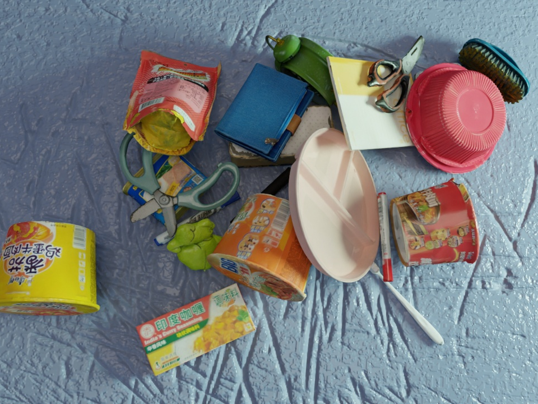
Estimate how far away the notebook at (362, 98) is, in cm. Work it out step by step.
Opposite edges: (361, 60), (381, 149)
Real size parallel to the image plane ≈ 14.6 cm
Size in pixels = sqrt((381 - 361)^2 + (149 - 60)^2) = 91 px
Focal length ≈ 510 px
Distance from the camera = focal length * real size / size in pixels = 510 * 14.6 / 91 = 81.8 cm
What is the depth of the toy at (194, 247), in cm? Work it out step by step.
Opposite edges: (210, 220), (183, 264)
Real size parallel to the image plane ≈ 7.6 cm
Size in pixels = sqrt((210 - 183)^2 + (264 - 220)^2) = 52 px
Distance from the camera = focal length * real size / size in pixels = 510 * 7.6 / 52 = 74.5 cm
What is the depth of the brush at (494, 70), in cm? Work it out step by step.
Opposite edges: (464, 43), (526, 94)
Real size parallel to the image plane ≈ 14.4 cm
Size in pixels = sqrt((526 - 464)^2 + (94 - 43)^2) = 80 px
Distance from the camera = focal length * real size / size in pixels = 510 * 14.4 / 80 = 91.8 cm
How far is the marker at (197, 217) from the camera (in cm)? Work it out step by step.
Opposite edges: (155, 243), (237, 192)
Real size parallel to the image plane ≈ 15.0 cm
Size in pixels = sqrt((237 - 155)^2 + (243 - 192)^2) = 97 px
Distance from the camera = focal length * real size / size in pixels = 510 * 15.0 / 97 = 78.9 cm
